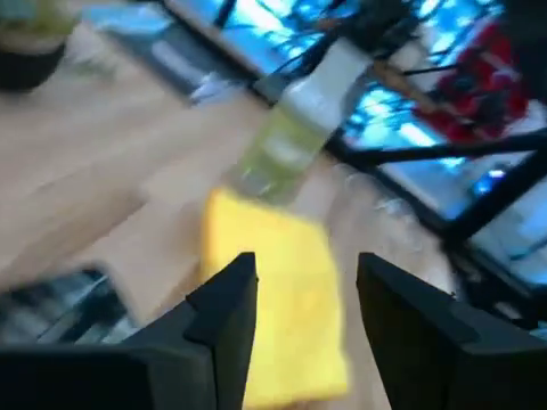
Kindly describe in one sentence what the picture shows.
The blurred picture shows two black gripper fingers above a wooden surface that holds a yellow cloth-like item and a bottle with pale yellow-green contents, with black bars and a red and black patterned item in the background.
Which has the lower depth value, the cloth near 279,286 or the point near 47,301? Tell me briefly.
the point near 47,301
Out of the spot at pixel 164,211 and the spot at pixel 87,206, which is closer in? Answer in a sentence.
It looks like the spot at pixel 87,206 is nearer.
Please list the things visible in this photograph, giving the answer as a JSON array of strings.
["black gripper fingers", "yellow cloth-like item", "bottle with pale yellow-green contents", "wooden surface", "dark round container", "dark object with a grey area", "black bars", "red and black patterned item"]
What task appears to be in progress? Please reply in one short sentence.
The open gripper appears to be approaching the yellow cloth-like item, although the exact task is unclear.
